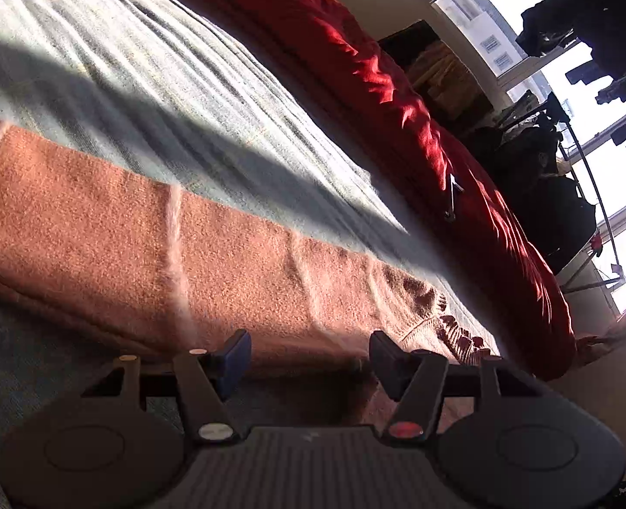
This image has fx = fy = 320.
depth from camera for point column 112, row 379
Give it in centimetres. 7.4 cm
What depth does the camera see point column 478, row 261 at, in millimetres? 665 mm
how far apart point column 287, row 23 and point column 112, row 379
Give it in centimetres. 64.2 cm
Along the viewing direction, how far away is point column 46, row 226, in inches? 4.9 in
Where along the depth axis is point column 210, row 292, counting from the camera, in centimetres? 18.8 cm
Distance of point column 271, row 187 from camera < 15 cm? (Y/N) N
